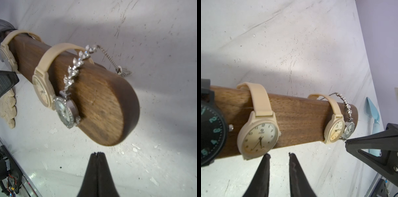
**Question:** Which object lies further away from the lens, the small cream rubber watch at x=334, y=130 or the big cream rubber watch at x=259, y=136?
**Answer:** My answer is the small cream rubber watch.

**Question:** What distance is the surface at x=267, y=73 from the camera at (centimetres)?
**Answer:** It's 19.2 cm away.

**Question:** What distance separates the surface at x=330, y=28 from the camera (centimetres)?
**Answer:** The depth is 36.7 cm.

